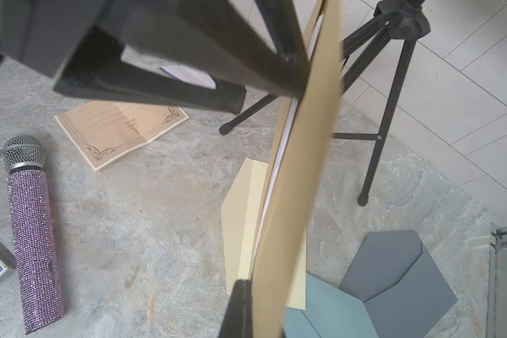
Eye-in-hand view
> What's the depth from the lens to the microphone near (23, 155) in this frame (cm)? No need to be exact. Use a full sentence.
From where the picture was taken, the microphone near (23, 155) is about 35 cm away.
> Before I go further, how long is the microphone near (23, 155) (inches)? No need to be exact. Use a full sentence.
Physically, the microphone near (23, 155) is about 9 in in length.
